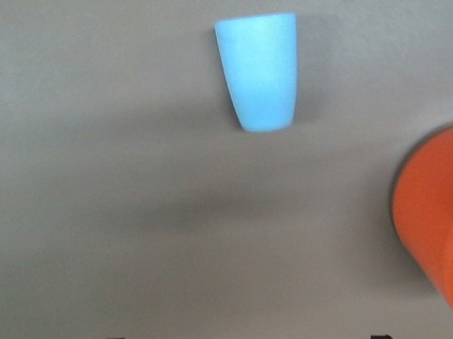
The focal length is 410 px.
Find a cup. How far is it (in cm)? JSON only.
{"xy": [256, 45], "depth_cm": 36.6}
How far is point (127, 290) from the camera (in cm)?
51.8
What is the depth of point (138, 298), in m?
0.52
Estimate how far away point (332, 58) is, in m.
0.43
